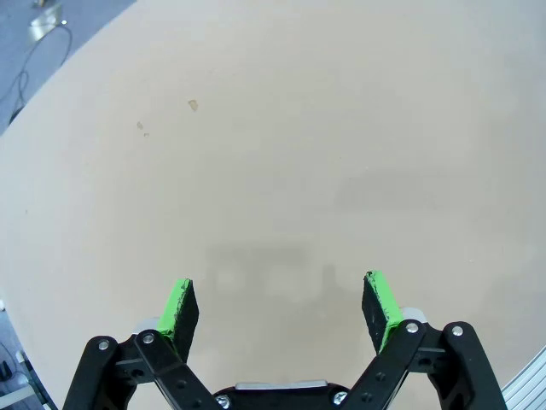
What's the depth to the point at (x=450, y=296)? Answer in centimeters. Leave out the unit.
22.6
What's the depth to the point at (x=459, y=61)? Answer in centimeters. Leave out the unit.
24.2
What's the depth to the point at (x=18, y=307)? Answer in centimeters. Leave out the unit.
28.3
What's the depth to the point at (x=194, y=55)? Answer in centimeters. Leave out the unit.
27.8
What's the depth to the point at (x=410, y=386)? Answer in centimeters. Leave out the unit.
22.3
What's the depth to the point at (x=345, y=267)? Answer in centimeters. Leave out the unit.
24.1
